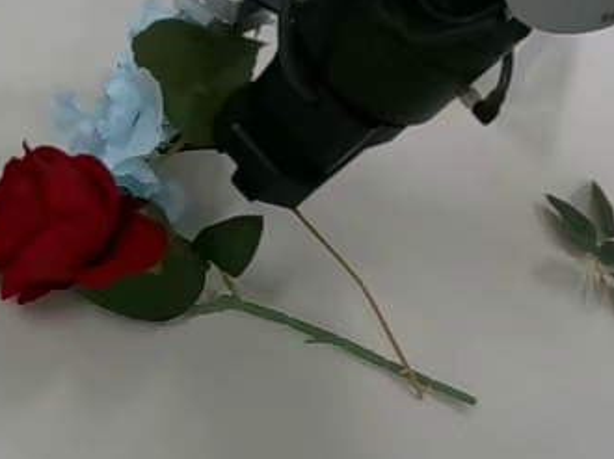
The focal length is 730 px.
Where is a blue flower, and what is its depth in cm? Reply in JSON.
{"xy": [127, 121], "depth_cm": 39.9}
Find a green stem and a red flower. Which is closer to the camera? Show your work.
Green stem: pixel (306, 331), depth ≈ 44.6 cm
Red flower: pixel (43, 220), depth ≈ 34.5 cm
Depths: 34.5 < 44.6
Answer: red flower
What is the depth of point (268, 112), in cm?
36.4
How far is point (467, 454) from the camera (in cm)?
44.1
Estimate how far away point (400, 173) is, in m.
0.57
